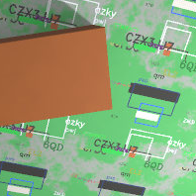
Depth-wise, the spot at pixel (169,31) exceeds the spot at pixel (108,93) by 3.1 in.
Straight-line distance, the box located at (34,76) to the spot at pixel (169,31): 8.9 in.
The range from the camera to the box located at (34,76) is 13.2 in.
